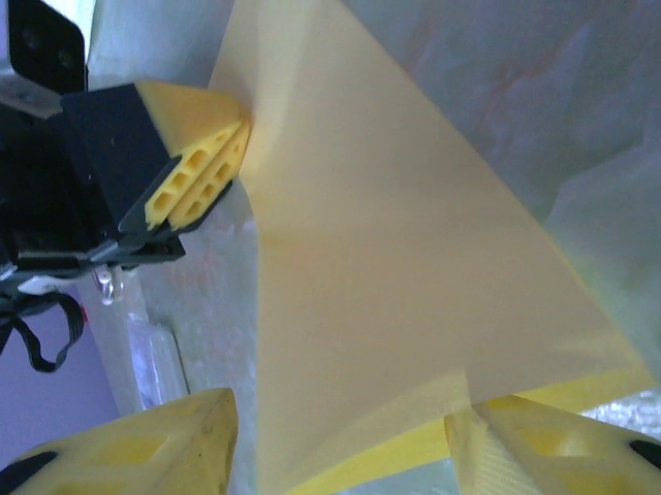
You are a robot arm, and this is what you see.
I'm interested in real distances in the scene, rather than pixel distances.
point (522, 71)–point (545, 245) distance: 4.5 centimetres
point (522, 71) camera depth: 10.0 centimetres
distant one of point (545, 245), point (197, 455): point (545, 245)
point (251, 158) depth from viewpoint: 19.5 centimetres
point (227, 312) range from camera: 25.0 centimetres
point (194, 281) z distance from camera: 27.8 centimetres
point (370, 425) depth estimate: 17.3 centimetres
